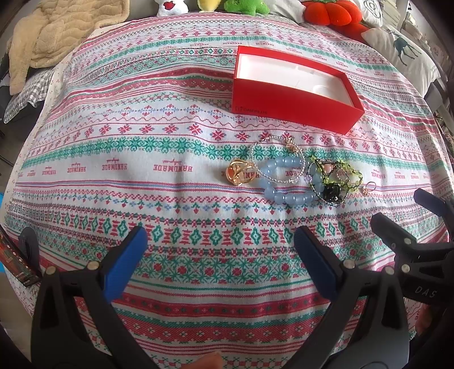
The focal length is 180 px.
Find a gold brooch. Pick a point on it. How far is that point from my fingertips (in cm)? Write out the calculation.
Where the fingertips would meet: pixel (219, 224), depth: about 13.1 cm
Gold brooch: pixel (235, 172), depth: about 17.6 cm
Forward = object depth - fingertip depth = 17.6 - 13.1 = 4.5 cm
Right of the fingertips: about 1.6 cm
Down from the fingertips: about -4.1 cm
Total distance = sqrt(forward^2 + right^2 + down^2) = sqrt(4.5^2 + 1.6^2 + (-4.1)^2) = 6.3 cm
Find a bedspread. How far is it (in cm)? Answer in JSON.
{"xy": [139, 136], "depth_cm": 18.1}
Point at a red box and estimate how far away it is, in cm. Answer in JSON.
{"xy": [265, 77], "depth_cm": 19.8}
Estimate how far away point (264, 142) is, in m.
0.20
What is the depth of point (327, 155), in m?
0.19
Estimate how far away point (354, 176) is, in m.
0.17
